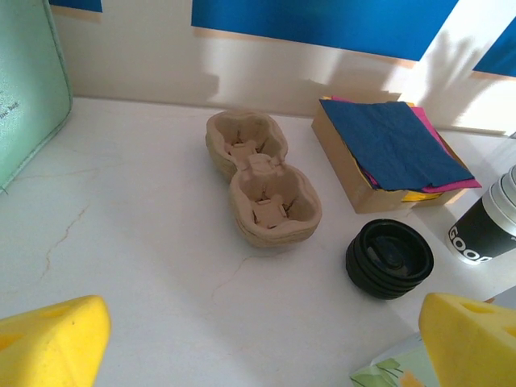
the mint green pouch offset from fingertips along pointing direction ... 0.325 meters
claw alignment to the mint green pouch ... 0.272 meters left; 0.026 meters up
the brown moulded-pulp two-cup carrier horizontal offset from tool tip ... 0.019 meters right
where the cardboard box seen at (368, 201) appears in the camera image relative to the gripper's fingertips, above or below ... above
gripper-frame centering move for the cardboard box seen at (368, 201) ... 0.155 meters right; 0.137 meters down
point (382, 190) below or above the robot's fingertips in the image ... above
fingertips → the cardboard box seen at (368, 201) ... 0.399 meters
